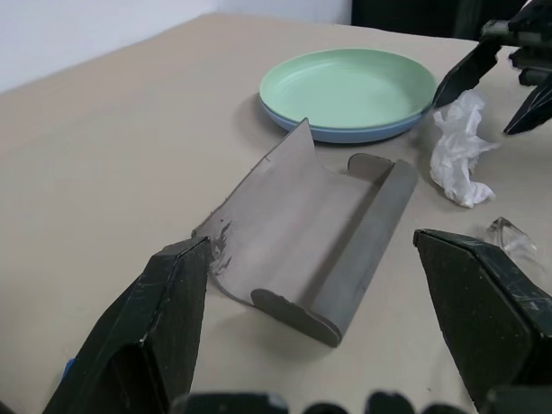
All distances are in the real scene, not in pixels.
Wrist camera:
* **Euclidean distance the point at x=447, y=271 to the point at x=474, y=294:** 12 millimeters
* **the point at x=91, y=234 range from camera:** 249 millimeters
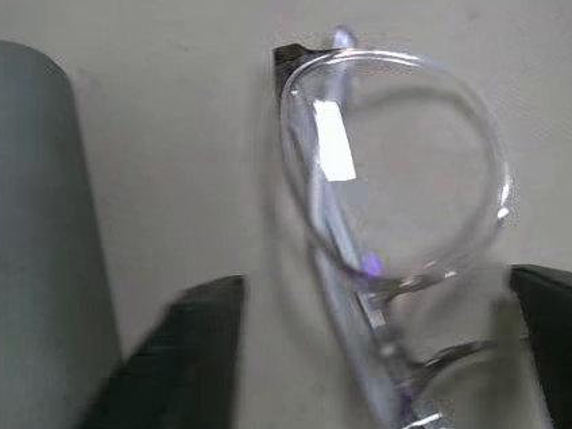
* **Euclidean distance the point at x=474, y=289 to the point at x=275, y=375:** 44 millimeters
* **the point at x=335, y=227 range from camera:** 113 millimeters
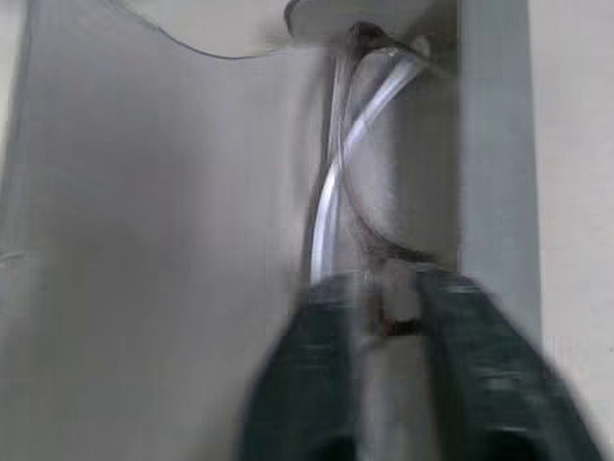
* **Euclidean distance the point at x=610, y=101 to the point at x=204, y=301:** 103 millimeters
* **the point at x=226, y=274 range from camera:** 125 millimeters
